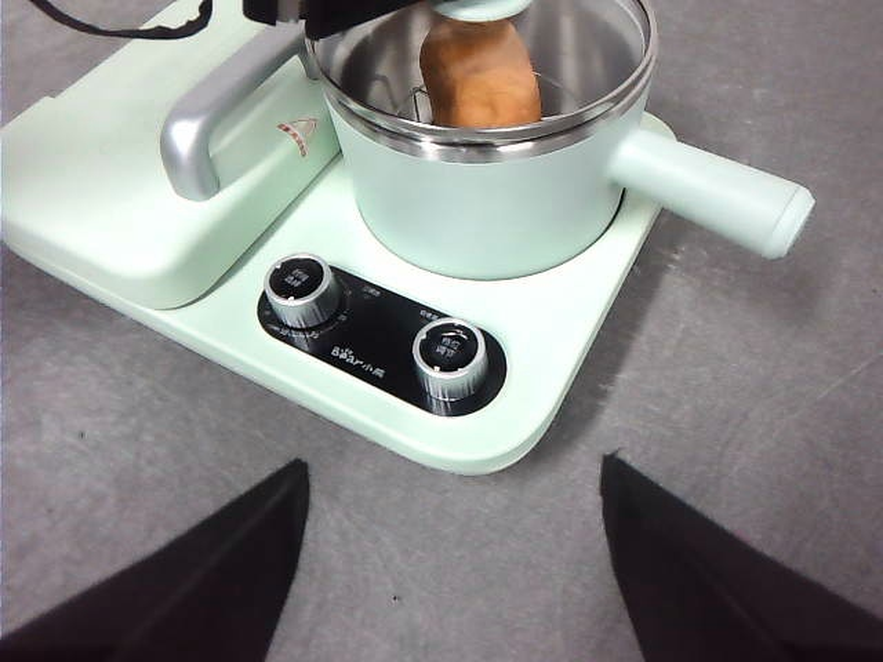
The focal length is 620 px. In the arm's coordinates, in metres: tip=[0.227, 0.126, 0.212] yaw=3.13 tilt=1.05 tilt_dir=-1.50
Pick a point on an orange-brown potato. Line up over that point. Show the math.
Orange-brown potato: at (479, 76)
Spot straight below the gripper: below the image
Gap right in the image ≈ 0.004 m
Gap up in the image ≈ 0.216 m
Image right, in the arm's axes = (cos(yaw), sin(yaw)) = (cos(3.13), sin(3.13)) = (-1.000, 0.012)
Image up, in the arm's axes = (-sin(yaw), cos(yaw)) = (-0.012, -1.000)
Move = gap right × image right + gap up × image up = 0.004 × (-1.000, 0.012) + 0.216 × (-0.012, -1.000) = (-0.007, -0.216) m
Goal = tip + move = (0.227, 0.126) + (-0.007, -0.216) = (0.220, -0.090) m
Length of the move = √((-0.007)² + (-0.216)²) = 0.216 m
Lined up before moving (within 0.02 m)? 0.216 ≥ 0.02, so no
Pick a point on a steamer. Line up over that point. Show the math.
Steamer: at (482, 207)
Spot straight below the gripper: below the image
Gap right in the image ≈ 0.002 m
Gap up in the image ≈ 0.163 m
Image right, in the arm's axes = (cos(yaw), sin(yaw)) = (cos(3.13), sin(3.13)) = (-1.000, 0.012)
Image up, in the arm's axes = (-sin(yaw), cos(yaw)) = (-0.012, -1.000)
Move = gap right × image right + gap up × image up = 0.002 × (-1.000, 0.012) + 0.163 × (-0.012, -1.000) = (-0.004, -0.163) m
Goal = tip + move = (0.227, 0.126) + (-0.004, -0.163) = (0.223, -0.037) m
Length of the move = √((-0.004)² + (-0.163)²) = 0.163 m
Lined up before moving (within 0.02 m)? 0.163 ≥ 0.02, so no
